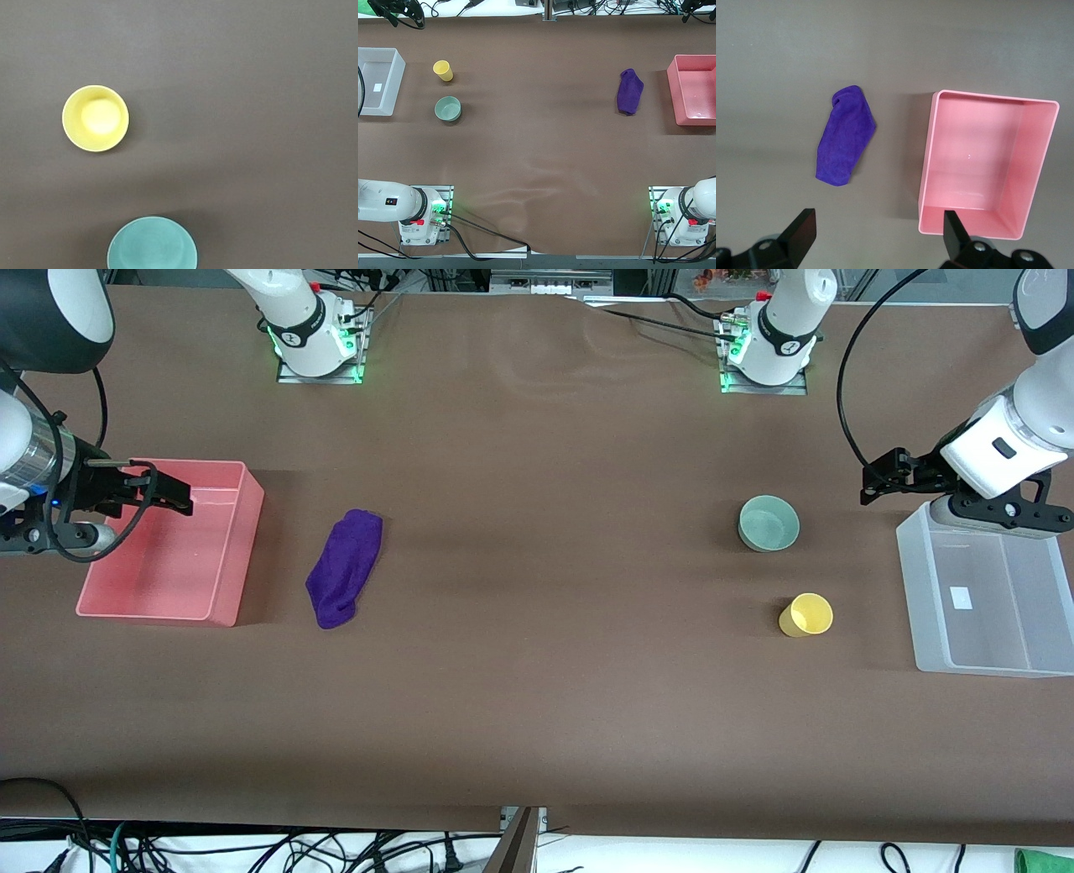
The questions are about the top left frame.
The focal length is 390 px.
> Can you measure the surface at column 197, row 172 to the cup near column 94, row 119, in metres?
0.160 metres.
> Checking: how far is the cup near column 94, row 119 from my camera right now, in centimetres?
52.4 centimetres.
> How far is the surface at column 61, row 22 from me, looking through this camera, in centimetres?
51.1 centimetres.
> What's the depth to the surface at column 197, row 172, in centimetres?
55.3 centimetres.
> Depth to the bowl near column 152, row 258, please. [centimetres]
55.6 centimetres.
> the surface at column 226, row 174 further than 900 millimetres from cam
No.
